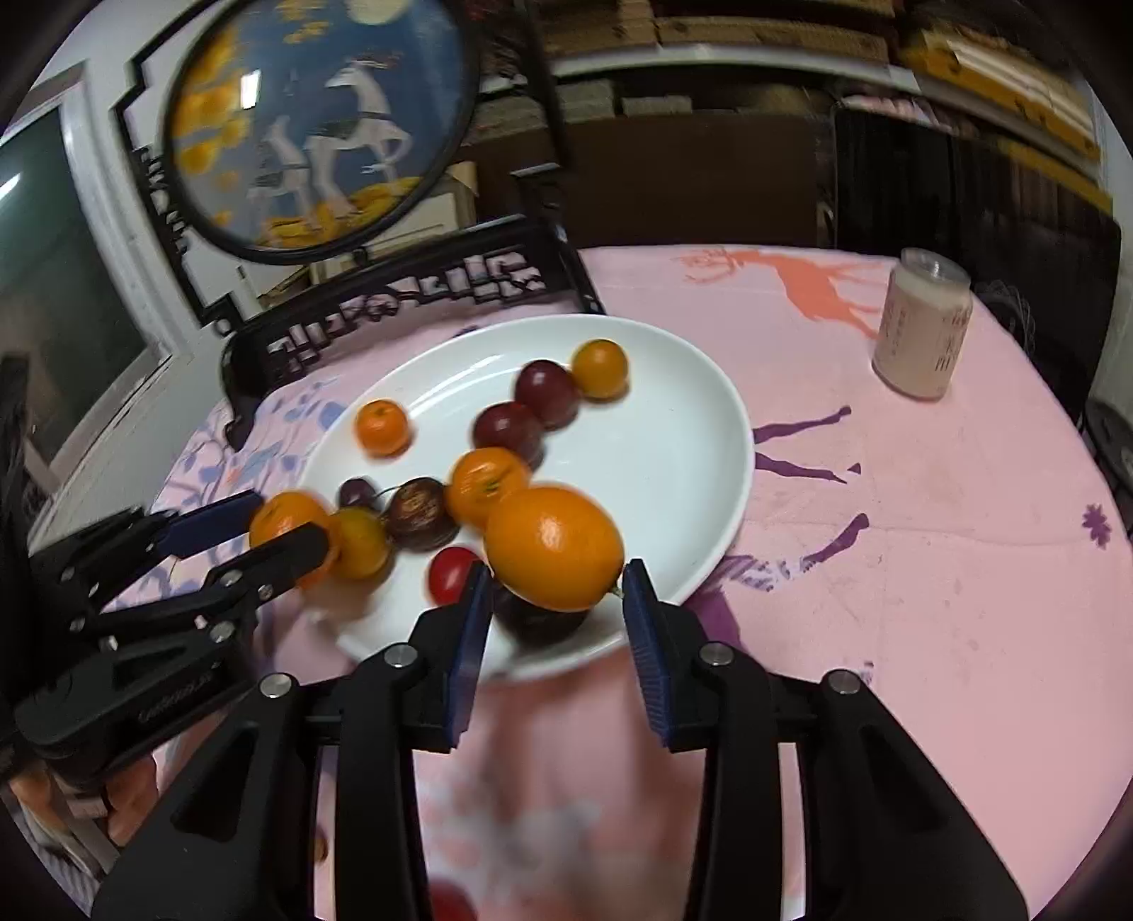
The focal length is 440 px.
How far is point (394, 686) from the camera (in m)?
0.07
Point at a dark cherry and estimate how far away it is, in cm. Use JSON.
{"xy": [544, 385], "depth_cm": 24.3}
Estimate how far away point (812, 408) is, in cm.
23.7
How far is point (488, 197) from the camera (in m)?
0.97
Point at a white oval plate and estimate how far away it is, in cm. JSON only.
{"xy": [666, 458], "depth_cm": 22.7}
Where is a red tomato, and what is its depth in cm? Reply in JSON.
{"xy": [450, 567], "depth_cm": 17.3}
